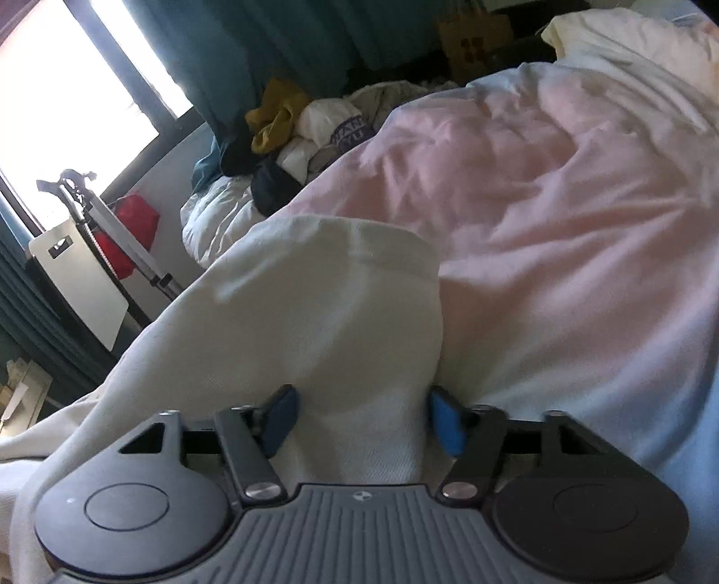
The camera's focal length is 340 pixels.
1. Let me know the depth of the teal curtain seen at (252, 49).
It's 36.5 in away.
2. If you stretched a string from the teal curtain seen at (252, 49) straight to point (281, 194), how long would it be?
~28.6 in
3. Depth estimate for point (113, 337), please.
Looks like 27.8 in.
